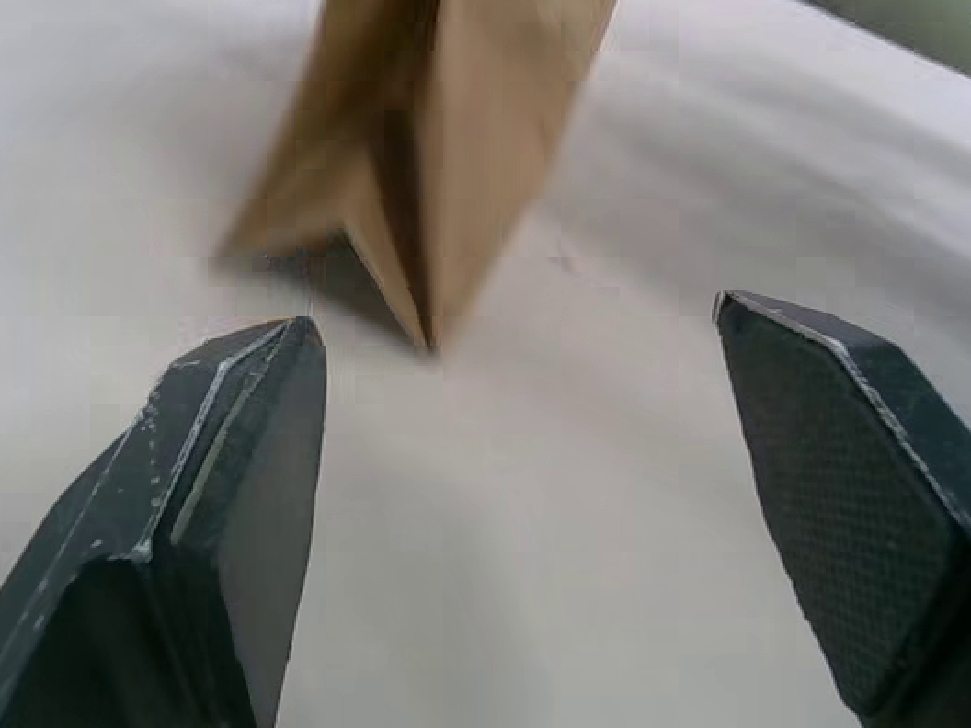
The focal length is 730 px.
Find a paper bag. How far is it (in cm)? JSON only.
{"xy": [462, 67], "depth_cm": 17.3}
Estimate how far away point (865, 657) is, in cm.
6.6
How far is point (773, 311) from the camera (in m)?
0.086
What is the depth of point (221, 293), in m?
0.193
